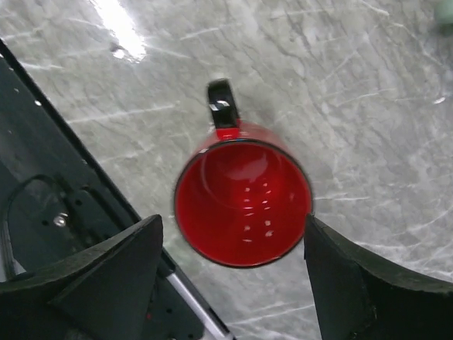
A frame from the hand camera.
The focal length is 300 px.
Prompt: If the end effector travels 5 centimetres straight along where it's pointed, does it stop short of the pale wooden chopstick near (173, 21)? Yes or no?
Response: Not in this picture

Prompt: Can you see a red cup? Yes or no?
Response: Yes

